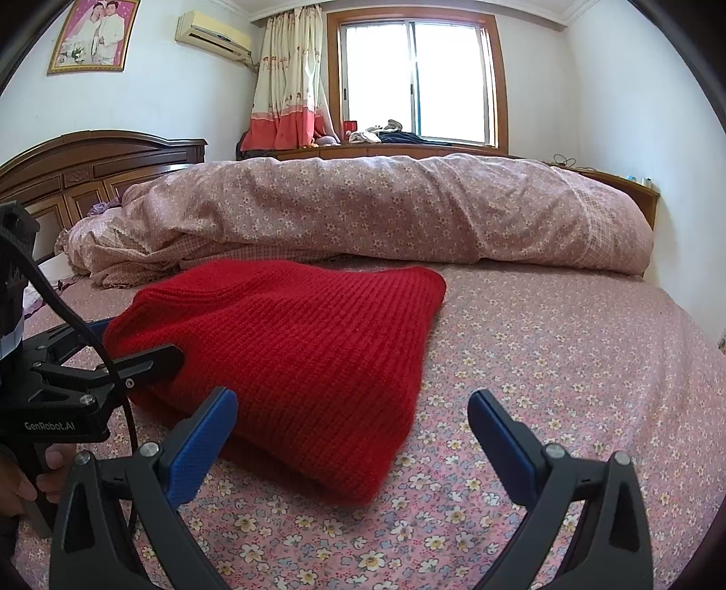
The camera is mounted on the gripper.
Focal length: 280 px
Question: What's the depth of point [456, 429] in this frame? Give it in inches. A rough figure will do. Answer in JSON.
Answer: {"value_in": 6}

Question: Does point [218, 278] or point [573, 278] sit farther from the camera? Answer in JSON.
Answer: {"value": "point [573, 278]"}

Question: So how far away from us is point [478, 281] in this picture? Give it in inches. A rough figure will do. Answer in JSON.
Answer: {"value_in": 14}

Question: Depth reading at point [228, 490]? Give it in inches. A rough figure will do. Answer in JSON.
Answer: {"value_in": 5}

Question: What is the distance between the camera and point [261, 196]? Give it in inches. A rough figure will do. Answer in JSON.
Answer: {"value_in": 15}

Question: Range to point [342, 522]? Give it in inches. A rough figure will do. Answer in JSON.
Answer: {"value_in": 4}

